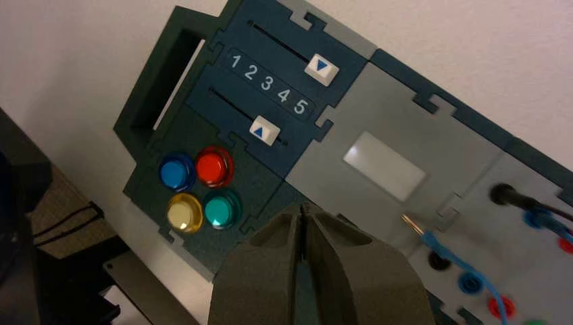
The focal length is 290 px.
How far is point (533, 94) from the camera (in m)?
0.238
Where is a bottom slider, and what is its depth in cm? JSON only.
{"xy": [265, 131], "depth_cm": 19.6}
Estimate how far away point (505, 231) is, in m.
0.177
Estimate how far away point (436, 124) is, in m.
0.182
